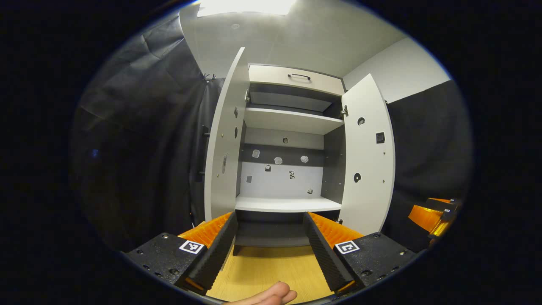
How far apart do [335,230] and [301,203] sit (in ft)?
1.673

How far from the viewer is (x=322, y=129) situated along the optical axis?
0.678 metres

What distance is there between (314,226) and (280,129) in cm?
70.2

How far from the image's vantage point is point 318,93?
0.531 meters

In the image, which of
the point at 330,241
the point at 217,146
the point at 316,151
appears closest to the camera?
the point at 330,241

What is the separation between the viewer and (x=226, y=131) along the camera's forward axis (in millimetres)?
313

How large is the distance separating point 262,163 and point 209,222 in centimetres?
64.6

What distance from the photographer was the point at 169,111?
2.301 feet

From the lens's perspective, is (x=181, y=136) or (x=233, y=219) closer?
(x=233, y=219)

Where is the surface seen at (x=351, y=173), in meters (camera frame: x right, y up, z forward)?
(0.325, -0.088, 0.472)

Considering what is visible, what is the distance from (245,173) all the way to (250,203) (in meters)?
0.238

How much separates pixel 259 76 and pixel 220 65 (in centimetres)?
95.6

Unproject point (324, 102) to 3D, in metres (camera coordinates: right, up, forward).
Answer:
(0.292, 0.319, 0.635)

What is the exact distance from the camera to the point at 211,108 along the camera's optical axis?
879 millimetres

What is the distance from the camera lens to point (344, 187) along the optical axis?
1.667 ft

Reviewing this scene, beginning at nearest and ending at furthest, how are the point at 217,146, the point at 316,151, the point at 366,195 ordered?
the point at 217,146 → the point at 366,195 → the point at 316,151

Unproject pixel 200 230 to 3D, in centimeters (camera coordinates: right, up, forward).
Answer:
(-6.3, -7.7, 9.2)

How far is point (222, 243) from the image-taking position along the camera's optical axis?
8.5cm

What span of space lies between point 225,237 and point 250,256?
0.577 meters

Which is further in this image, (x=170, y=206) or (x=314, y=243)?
(x=170, y=206)

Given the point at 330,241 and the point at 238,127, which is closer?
the point at 330,241

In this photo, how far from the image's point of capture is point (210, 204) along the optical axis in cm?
23.3

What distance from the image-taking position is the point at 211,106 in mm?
881
